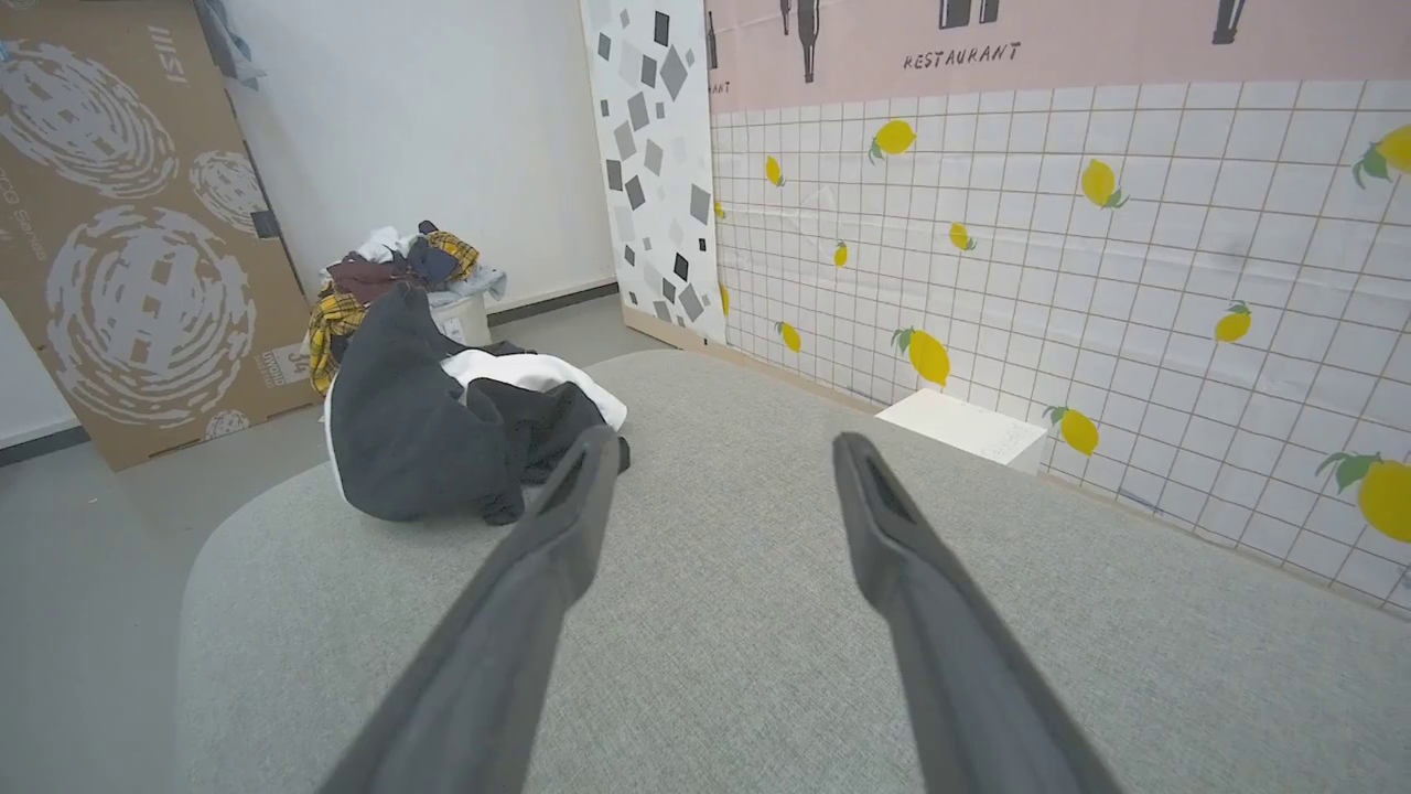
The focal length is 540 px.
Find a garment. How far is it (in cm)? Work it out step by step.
Pixel: (438, 442)
Edges: (341, 369), (527, 482)
Apparent span = sqrt((527 - 341)^2 + (482 - 369)^2) = 218 px
Real span ≈ 14.7 cm
Depth = focal length * real span / apparent span = 540 * 14.7 / 218 = 36.4 cm
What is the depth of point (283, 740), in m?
0.242
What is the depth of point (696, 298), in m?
1.411
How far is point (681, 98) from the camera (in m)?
1.197
